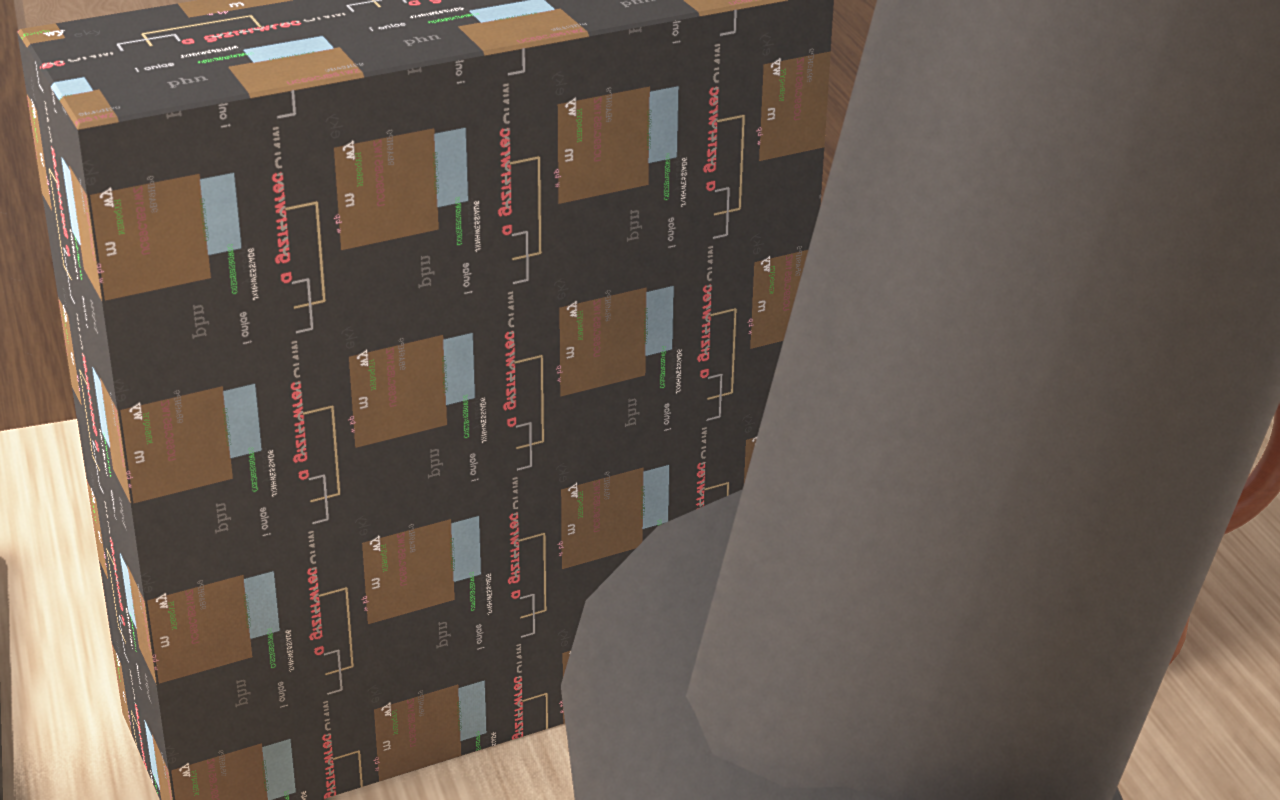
the spot at (170, 0) distance from lens = 187.0 centimetres
depth to the spot at (162, 0) = 186.8 centimetres
farther item, the spot at (1106, 177) vs the spot at (342, 483) = the spot at (342, 483)
the spot at (642, 518) distance to camera = 56.3 centimetres
